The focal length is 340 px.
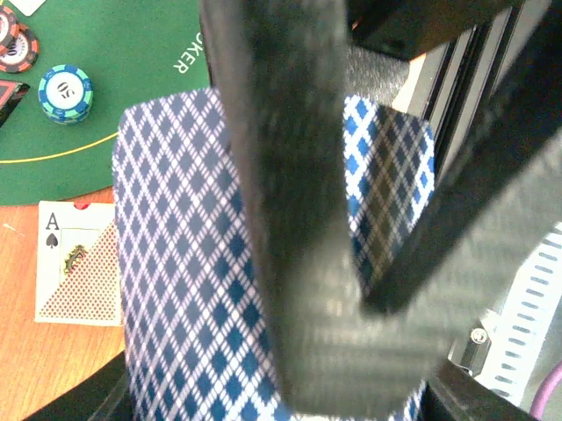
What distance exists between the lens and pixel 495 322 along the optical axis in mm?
282

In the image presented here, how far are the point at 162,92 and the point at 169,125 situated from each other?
24.9cm

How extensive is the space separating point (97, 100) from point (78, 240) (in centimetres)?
11.3

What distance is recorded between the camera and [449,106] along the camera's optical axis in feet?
0.938

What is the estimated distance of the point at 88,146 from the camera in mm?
274

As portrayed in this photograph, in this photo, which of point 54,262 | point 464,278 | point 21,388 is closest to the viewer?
point 464,278

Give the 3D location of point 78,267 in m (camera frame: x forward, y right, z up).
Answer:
(0.256, -0.150, -0.042)

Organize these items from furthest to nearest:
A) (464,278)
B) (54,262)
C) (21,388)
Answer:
(21,388), (54,262), (464,278)

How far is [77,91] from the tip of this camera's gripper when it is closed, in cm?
25.7

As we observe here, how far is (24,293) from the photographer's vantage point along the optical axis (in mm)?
275

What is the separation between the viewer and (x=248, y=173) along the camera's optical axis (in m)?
0.034

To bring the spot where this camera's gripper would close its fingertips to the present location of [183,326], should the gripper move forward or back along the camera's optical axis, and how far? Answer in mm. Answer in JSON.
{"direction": "back", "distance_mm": 47}

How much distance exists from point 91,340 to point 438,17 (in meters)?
0.311

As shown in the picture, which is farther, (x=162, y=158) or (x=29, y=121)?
(x=29, y=121)

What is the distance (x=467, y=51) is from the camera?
28.6cm

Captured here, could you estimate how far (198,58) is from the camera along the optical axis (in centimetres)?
27.4

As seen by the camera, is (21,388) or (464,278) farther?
(21,388)

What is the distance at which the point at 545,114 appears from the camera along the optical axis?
1.45 inches

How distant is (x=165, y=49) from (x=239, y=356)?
0.287 meters

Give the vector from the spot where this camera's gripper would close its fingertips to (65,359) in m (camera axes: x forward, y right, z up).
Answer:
(0.181, -0.173, -0.085)

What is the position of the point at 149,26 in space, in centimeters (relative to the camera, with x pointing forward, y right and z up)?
(27.4, -10.3, 14.9)

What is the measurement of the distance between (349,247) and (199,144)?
27 mm

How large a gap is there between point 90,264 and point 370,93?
0.788ft

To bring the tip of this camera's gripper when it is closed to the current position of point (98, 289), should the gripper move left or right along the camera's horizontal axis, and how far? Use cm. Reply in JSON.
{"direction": "left", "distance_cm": 13.5}

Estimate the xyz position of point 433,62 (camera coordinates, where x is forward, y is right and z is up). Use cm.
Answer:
(28.3, 12.9, 12.4)

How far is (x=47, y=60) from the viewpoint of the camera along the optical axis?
0.273 metres

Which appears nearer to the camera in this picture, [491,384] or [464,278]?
[464,278]
